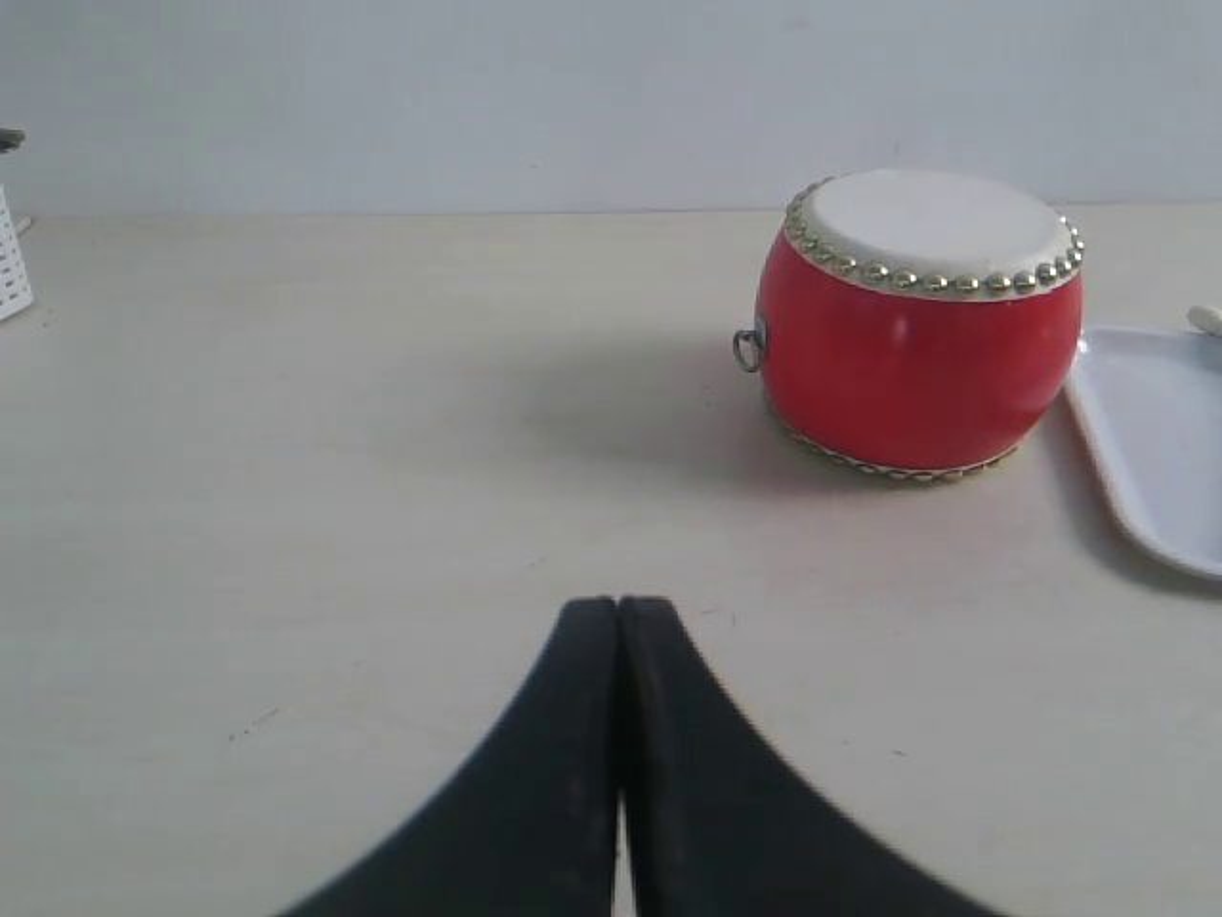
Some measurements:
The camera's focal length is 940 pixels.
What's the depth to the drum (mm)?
375 mm
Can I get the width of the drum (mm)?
133 mm
